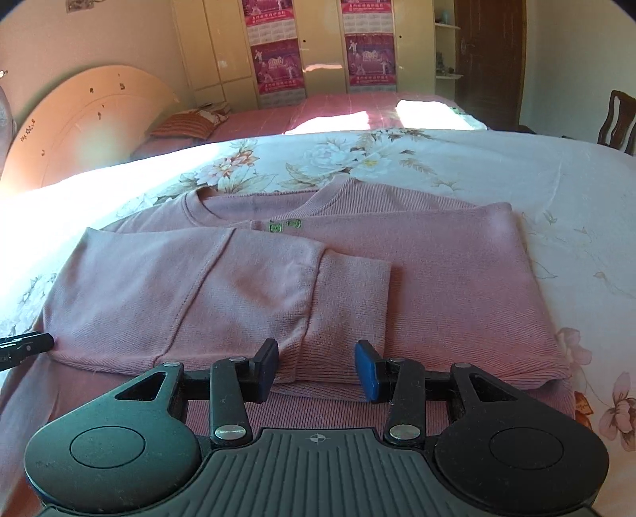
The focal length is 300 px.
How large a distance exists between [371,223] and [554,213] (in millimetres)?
217

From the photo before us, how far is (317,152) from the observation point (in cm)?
39.2

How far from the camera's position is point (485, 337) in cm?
16.8

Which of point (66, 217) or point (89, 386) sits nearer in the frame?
point (89, 386)

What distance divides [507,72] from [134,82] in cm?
328.6

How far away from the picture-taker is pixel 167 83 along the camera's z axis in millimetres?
1678

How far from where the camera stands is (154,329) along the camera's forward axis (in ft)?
0.639

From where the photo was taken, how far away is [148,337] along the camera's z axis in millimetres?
190

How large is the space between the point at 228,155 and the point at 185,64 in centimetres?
234.0

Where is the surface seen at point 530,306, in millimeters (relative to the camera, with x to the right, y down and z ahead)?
(152, 22, 173)

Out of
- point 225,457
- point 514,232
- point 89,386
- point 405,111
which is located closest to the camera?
point 225,457

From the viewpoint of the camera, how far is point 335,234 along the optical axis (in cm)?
25.7

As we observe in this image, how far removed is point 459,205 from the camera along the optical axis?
0.873ft

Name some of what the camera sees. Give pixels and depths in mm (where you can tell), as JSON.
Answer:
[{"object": "striped pillow", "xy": [187, 123], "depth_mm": 1499}, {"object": "pink cover", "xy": [338, 111], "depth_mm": 1363}, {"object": "dark door", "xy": [489, 60], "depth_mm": 1987}, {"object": "neckline", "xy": [199, 205], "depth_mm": 318}, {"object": "wooden chair", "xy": [620, 119]}, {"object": "round-topped headboard", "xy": [88, 119], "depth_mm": 1004}]

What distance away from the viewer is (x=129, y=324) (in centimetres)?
20.1

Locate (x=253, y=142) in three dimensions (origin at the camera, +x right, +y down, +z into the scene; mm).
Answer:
(-109, -219, 450)

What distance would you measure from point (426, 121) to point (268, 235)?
1.168 meters

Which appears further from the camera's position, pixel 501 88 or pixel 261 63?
pixel 501 88
